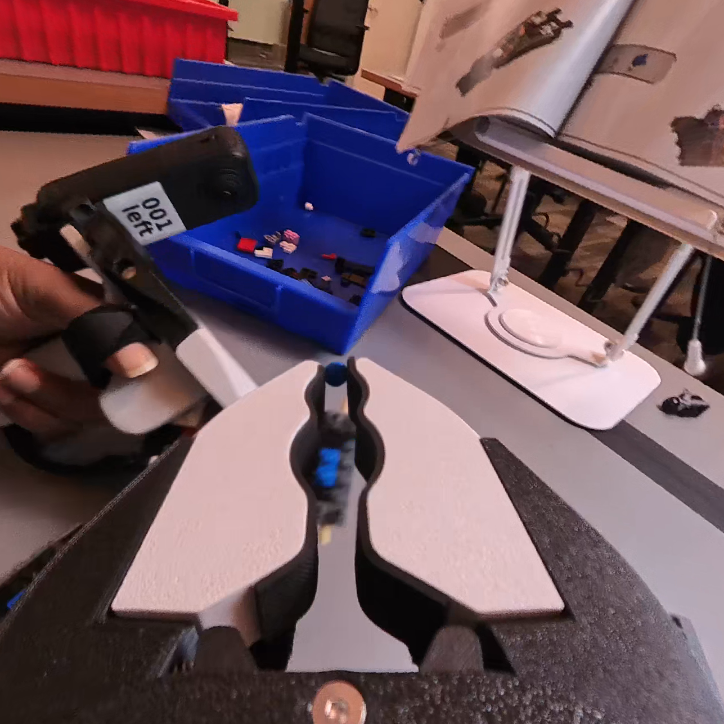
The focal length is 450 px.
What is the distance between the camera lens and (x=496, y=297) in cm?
49.8

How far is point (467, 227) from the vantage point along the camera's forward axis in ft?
9.50

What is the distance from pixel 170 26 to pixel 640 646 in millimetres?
900

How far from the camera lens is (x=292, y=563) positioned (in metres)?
0.07

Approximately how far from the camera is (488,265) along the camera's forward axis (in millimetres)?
589

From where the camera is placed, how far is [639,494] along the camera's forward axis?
315 millimetres

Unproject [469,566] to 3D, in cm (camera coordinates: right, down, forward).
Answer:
(1.6, 3.2, 6.8)

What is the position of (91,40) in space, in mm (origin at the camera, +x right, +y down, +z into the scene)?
(-386, -450, 656)

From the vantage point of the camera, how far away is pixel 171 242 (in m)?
0.35

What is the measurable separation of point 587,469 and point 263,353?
24.8 cm

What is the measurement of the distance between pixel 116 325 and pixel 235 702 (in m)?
0.16

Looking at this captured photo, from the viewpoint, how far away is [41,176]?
49.9 centimetres

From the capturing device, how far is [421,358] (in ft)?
1.27

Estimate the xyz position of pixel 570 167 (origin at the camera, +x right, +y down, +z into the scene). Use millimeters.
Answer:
(144, -133, 337)

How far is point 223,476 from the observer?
8.3cm

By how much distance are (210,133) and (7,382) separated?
157mm
